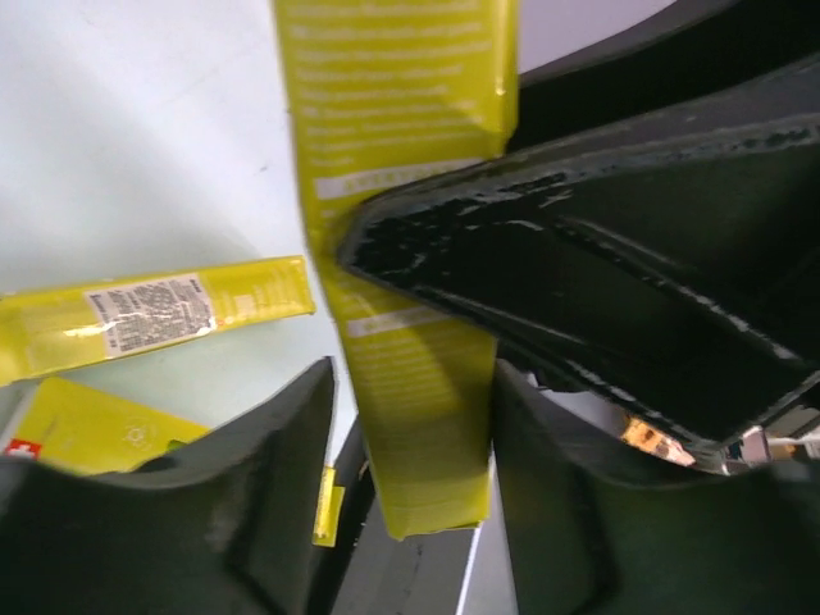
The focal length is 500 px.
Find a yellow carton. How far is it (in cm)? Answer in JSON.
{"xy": [60, 329], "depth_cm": 20.1}
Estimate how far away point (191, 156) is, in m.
0.31
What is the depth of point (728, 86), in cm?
11.0
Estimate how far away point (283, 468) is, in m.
0.09
